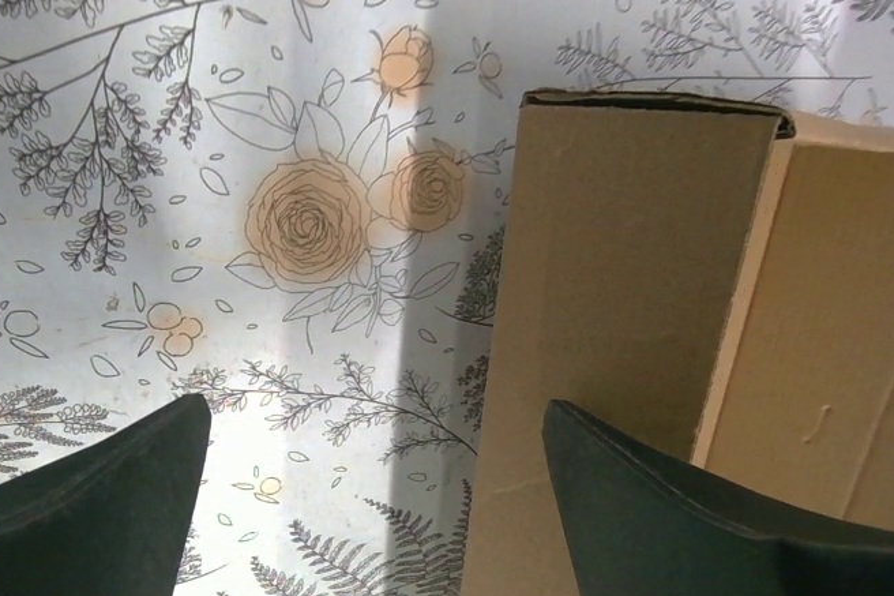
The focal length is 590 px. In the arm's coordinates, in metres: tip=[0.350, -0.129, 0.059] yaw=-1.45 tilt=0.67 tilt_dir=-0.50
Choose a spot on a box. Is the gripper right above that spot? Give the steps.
Box: at (703, 364)
Spot straight below the gripper: (314, 341)
Offset right in the picture ≈ 0.053 m
Offset up in the picture ≈ 0.021 m (measured in the arm's xy plane; from this camera angle, the point appears below the landing spot)
Picture right, in the arm's axes = (cos(yaw), sin(yaw)) = (cos(-1.45), sin(-1.45)) = (0.121, -0.993)
Picture up, in the arm's axes = (-sin(yaw), cos(yaw)) = (0.993, 0.121)
Move = offset right × picture right + offset up × picture up = 0.053 × (0.121, -0.993) + 0.021 × (0.993, 0.121) = (0.027, -0.050) m
Goal = tip + move = (0.350, -0.129) + (0.027, -0.050) = (0.377, -0.179) m
Distance to move = √(0.027² + (-0.050)²) = 0.057 m
Lined up (within 0.02 m)? 0.057 ≥ 0.02, so no
